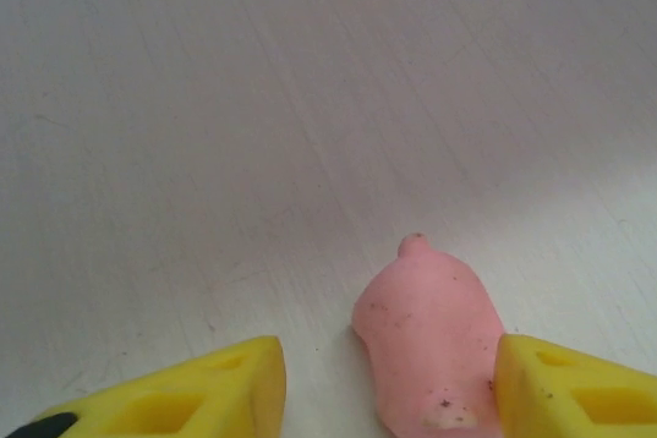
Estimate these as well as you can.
How far above or below the gripper's pointing line is the pale top board at <357, 109> in the wrist camera image (cm)? Number only. Positive means down. -> -2.9
Which way is the pig at <431, 372> from the hand, and how far along each of the hand's axes (cm)? Number only. Positive means right and down and forward. -> [+0.8, +0.0, -0.3]
Could you tell me how far to the left or right the pale top board at <357, 109> is from the fingers (cm)? Number only. Positive means right. -> -0.9
The pale top board at <357, 109>: how far in front of the fingers, along the direction the hand points (cm)? Number only. -> 7.1
